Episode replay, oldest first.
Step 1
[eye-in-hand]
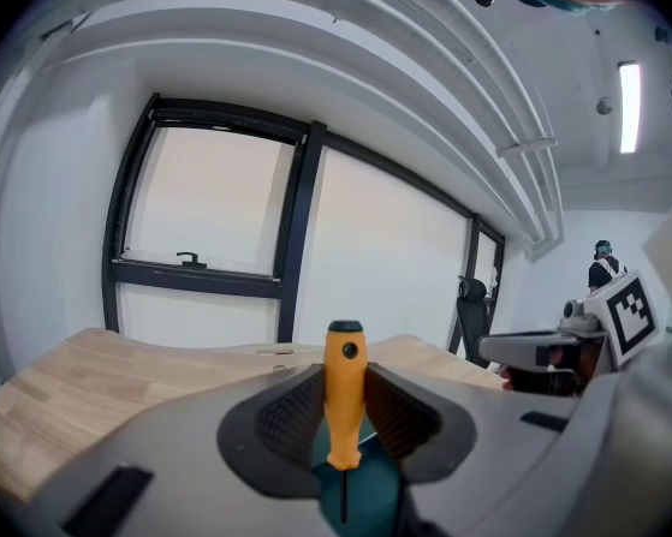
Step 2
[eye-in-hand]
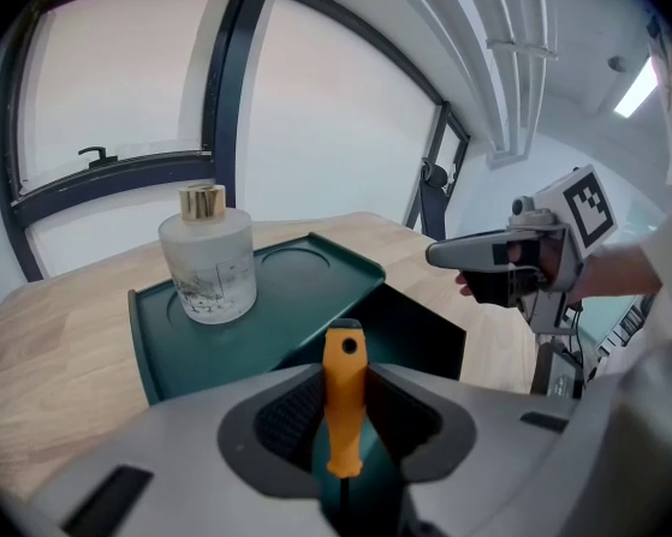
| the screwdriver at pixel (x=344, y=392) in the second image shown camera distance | 100 millimeters |
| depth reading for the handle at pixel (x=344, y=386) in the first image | 93 millimeters |
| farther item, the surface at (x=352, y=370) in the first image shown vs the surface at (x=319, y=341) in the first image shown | the surface at (x=319, y=341) in the first image shown |
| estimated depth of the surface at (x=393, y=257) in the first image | 1156 millimeters |
